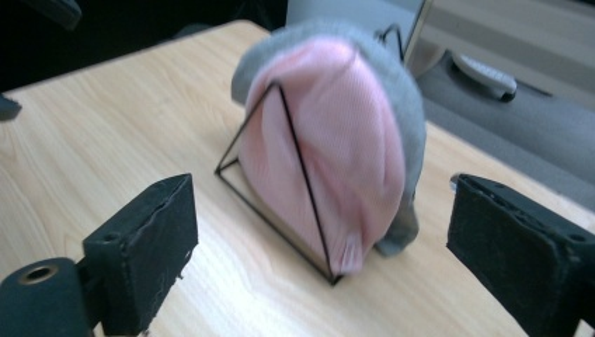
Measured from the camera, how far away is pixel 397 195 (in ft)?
0.766

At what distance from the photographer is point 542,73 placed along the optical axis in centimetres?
110.6

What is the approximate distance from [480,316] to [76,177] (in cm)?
45.7

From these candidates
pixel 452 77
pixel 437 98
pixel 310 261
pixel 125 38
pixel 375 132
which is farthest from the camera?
pixel 452 77

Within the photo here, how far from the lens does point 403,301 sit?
0.966 feet

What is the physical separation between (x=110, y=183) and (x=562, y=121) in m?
1.997

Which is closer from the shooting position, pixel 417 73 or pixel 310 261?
pixel 310 261

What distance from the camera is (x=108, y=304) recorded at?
0.202 feet

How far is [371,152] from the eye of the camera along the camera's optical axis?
0.218 metres

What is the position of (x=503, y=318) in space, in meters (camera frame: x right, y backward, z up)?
(0.201, -0.293, -0.144)

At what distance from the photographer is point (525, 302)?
0.067 m

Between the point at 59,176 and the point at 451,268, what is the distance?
1.475ft

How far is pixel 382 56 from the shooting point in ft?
0.782

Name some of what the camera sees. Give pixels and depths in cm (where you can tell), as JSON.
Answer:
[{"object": "grey knit hat", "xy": [410, 106], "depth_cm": 23.5}, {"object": "pink knit hat", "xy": [330, 148], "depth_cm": 22.7}, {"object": "black wire rack", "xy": [295, 183]}]

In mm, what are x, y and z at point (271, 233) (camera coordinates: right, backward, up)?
(-27, -328, -70)

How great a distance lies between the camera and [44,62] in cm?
112.2

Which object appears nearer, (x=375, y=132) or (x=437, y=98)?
(x=375, y=132)

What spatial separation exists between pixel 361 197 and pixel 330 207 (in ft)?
0.099
